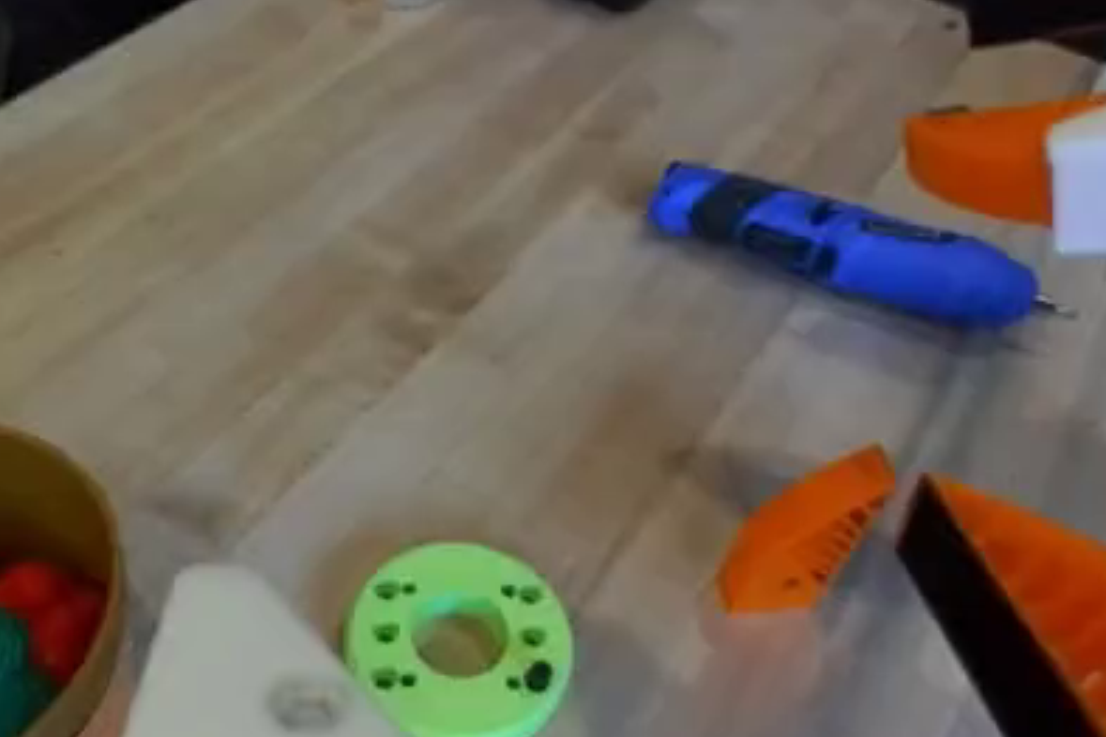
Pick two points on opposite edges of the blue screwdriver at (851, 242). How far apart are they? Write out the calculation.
True span ≈ 4.7 cm
Edges: (837, 293), (862, 207)
Span in pixels = sqrt((862 - 837)^2 + (293 - 207)^2) = 90 px
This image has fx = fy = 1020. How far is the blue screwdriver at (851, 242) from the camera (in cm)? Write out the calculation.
Distance from the camera = focal length * true span / span in pixels = 1020 * 4.7 / 90 = 53.3 cm
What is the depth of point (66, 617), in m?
0.35
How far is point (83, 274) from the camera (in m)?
0.54
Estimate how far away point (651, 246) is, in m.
0.59
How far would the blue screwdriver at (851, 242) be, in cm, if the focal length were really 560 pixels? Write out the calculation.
Distance from the camera = focal length * true span / span in pixels = 560 * 4.7 / 90 = 29.2 cm
